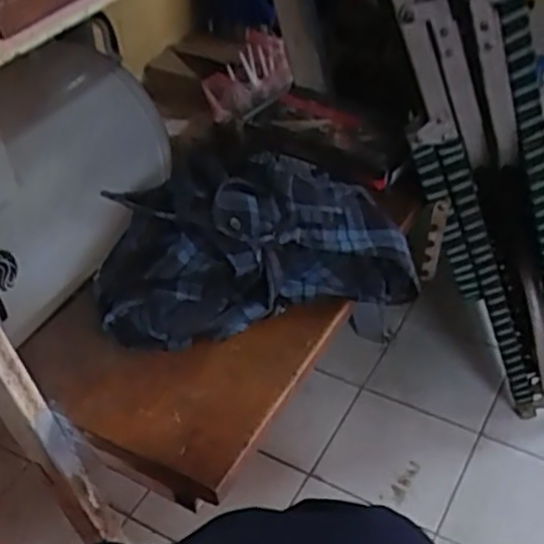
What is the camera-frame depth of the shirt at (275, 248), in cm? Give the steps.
Edges: (95, 298), (404, 235)
True span parallel to the image plane: about 31.9 cm
Span in pixels = sqrt((404 - 95)^2 + (298 - 235)^2) = 315 px
Focal length: about 690 px
Depth = focal length * true span / span in pixels = 690 * 31.9 / 315 = 69.9 cm
